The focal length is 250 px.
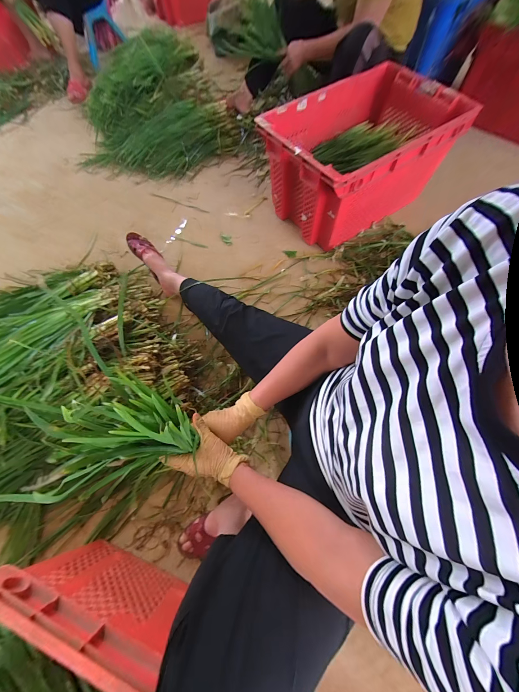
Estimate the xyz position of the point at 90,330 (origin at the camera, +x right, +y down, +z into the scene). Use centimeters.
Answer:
(-42.1, -3.8, 61.5)

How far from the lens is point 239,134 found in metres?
1.233

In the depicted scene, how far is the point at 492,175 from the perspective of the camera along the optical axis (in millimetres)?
1188

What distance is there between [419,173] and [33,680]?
159.2cm

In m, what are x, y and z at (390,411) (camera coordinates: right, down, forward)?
(0.121, 0.060, 0.227)

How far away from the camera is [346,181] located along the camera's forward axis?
2.226 feet

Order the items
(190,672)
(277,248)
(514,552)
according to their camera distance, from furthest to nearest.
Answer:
(277,248)
(190,672)
(514,552)

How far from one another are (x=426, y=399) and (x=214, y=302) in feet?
1.947

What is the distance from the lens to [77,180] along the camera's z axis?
1123 mm

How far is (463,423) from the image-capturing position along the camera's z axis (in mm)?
177

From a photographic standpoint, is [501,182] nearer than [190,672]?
No

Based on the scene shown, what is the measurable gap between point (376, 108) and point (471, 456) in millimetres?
1370

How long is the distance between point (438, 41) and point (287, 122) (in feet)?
2.962

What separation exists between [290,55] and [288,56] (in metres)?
0.012

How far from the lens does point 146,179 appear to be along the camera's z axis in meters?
1.119

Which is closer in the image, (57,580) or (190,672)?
(190,672)

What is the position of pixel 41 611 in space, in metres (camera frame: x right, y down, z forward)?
(-0.314, 0.382, 0.355)

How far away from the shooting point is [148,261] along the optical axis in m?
0.851

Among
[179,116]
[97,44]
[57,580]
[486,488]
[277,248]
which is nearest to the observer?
[486,488]

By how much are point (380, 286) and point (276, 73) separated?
60.68 inches

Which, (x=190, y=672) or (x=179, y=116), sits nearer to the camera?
(x=190, y=672)

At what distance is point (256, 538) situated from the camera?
365mm

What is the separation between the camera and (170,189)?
1125 mm
